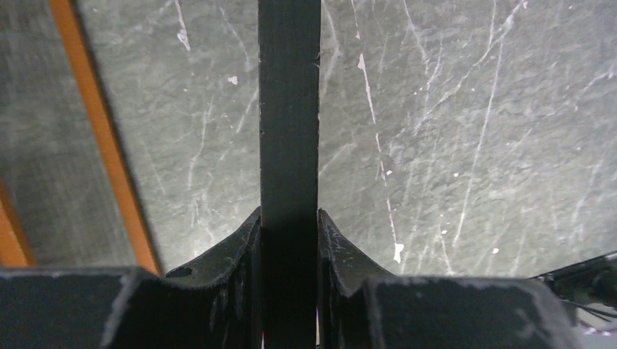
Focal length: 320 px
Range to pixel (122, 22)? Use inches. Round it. 15 in
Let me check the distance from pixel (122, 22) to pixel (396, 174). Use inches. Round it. 17 in
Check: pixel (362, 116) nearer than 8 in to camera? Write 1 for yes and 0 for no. 0
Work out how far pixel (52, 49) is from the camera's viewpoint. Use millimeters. 377 mm
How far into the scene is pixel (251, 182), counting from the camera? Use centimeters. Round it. 45 cm
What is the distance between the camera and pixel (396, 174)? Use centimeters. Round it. 48 cm
